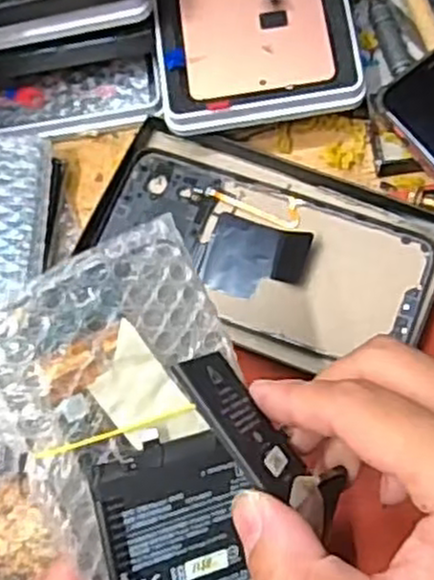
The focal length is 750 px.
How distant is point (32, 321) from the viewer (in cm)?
24.4

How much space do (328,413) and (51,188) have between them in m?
0.223

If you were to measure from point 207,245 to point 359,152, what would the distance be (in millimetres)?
94

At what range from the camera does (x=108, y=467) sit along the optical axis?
0.253 m

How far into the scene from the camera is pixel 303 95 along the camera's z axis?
1.195ft

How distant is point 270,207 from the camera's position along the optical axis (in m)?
0.383

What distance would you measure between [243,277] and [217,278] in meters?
0.013

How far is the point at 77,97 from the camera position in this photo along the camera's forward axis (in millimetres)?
414

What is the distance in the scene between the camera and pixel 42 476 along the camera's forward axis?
250mm

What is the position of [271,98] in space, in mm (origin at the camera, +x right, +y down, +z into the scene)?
(27, -93, 365)

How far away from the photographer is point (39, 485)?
9.85 inches

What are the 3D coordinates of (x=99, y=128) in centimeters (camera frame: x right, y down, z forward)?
(-6.1, -8.7, 41.8)

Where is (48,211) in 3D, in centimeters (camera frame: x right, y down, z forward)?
(-8.2, -3.9, 38.9)

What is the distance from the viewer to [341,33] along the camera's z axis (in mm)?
371

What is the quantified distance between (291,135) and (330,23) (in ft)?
0.201

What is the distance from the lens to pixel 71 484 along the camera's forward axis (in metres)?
0.253
